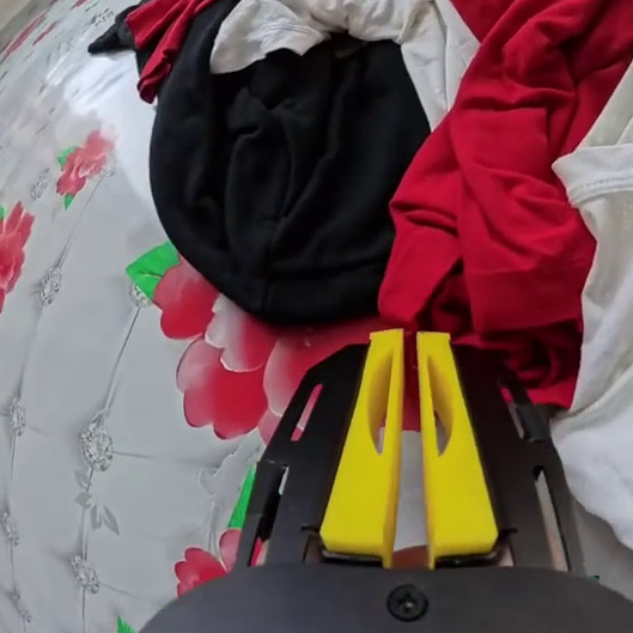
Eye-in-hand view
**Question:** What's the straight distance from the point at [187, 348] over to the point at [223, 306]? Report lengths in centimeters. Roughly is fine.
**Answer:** 4cm

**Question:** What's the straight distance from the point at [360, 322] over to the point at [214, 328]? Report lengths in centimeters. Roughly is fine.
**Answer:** 9cm

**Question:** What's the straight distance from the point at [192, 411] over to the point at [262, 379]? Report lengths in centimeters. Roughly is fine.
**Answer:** 5cm

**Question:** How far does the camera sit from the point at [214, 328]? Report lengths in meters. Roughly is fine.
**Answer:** 0.21m

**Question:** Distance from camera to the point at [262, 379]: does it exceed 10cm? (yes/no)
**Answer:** yes

